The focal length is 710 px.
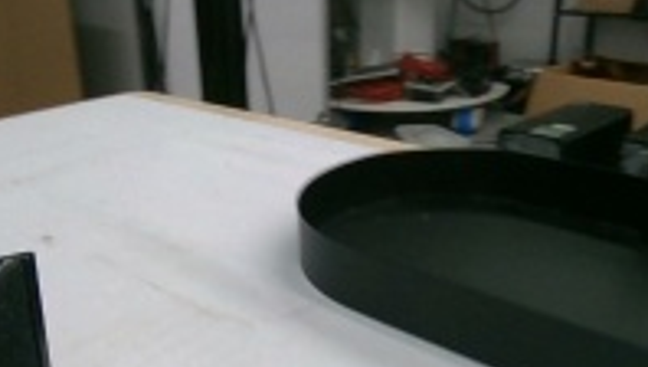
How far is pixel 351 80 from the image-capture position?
310.5cm

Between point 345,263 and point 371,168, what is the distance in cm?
12.0

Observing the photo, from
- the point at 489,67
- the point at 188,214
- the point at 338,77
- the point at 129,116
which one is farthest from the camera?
the point at 489,67

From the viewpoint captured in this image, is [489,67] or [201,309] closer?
[201,309]

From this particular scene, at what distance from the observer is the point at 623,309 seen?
0.295m

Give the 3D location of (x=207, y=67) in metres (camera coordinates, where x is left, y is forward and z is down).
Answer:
(0.240, 1.492, -0.237)

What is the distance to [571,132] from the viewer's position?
5.558ft

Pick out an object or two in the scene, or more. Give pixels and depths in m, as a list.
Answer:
- tray (603, 289): 0.312 m

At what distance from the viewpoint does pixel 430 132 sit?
2.961 meters

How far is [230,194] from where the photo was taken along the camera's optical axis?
44.6 cm

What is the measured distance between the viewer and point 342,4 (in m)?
3.161

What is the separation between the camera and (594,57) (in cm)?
304.4

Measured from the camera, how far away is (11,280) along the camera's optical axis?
84mm

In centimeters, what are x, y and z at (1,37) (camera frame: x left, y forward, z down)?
(84.2, 187.9, -37.8)

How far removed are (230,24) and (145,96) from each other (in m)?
0.775

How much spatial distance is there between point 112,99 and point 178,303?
44.4 centimetres

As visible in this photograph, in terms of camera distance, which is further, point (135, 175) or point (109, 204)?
point (135, 175)

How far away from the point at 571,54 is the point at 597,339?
11.258 ft
